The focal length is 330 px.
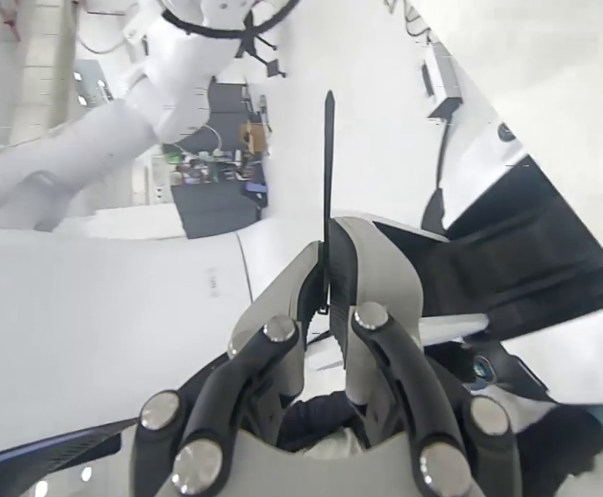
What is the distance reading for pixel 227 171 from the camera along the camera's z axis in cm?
551.3

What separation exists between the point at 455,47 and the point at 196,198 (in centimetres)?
548.9

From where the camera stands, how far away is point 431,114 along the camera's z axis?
1252 millimetres

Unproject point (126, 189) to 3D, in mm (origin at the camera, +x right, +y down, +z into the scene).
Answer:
(-3560, -1239, 6876)

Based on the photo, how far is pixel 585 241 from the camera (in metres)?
0.546

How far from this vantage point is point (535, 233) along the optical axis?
620 mm

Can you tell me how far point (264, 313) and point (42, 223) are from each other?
0.605 meters

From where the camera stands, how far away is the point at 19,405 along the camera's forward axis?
0.326 meters

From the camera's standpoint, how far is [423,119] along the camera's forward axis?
1.408m

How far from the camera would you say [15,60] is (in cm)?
590.8

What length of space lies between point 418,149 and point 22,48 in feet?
24.418

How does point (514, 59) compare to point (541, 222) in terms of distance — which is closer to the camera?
point (514, 59)

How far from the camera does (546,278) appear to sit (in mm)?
597

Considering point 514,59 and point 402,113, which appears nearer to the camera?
point 514,59

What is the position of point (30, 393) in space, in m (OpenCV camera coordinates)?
(-0.254, 0.137, 0.332)

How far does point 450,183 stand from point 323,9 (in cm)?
219.2

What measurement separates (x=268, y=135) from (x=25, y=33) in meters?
4.677

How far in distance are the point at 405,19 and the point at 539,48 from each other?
151.0 centimetres

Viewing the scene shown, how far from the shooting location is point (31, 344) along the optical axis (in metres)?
0.343

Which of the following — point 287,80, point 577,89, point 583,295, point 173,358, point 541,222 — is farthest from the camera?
point 287,80

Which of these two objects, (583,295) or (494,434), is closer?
(494,434)

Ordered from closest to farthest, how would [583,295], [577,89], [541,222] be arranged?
[577,89] → [583,295] → [541,222]

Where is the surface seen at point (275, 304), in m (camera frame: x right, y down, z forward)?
(-0.007, 0.017, 0.099)
